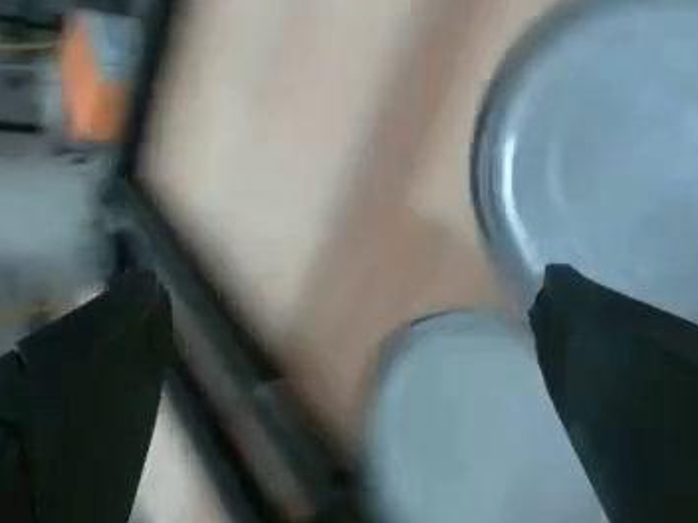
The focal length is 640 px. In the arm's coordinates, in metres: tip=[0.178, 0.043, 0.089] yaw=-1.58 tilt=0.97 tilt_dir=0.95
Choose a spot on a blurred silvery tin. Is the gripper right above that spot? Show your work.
Blurred silvery tin: at (453, 420)
Going straight down, the gripper lands at: (620, 292)
Error right in the picture: about -0.059 m
Error up in the picture: about -0.044 m
Picture right, in the arm's axes = (cos(yaw), sin(yaw)) = (cos(-1.58), sin(-1.58)) = (-0.009, -1.000)
Picture up, in the arm's axes = (-sin(yaw), cos(yaw)) = (1.000, -0.009)
Move = error right * picture right + error up * picture up = -0.059 * (-0.009, -1.000) + (-0.044) * (1.000, -0.009) = (-0.043, 0.059) m
Goal = tip + move = (0.178, 0.043) + (-0.043, 0.059) = (0.135, 0.102) m
Length of the move = sqrt((-0.043)^2 + 0.059^2) = 0.073 m
Lined up (within 0.02 m)? 0.073 >= 0.02, so no
